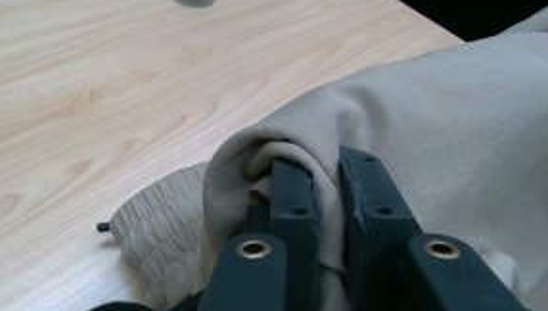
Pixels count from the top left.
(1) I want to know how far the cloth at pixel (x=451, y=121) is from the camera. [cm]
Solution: 13.0
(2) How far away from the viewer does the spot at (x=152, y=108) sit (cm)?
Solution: 34.9
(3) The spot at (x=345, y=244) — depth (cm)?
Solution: 9.1
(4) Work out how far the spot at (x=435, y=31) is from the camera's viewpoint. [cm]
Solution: 53.2
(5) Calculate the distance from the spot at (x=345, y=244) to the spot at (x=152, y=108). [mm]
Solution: 290
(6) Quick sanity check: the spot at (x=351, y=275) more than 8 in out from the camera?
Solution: no
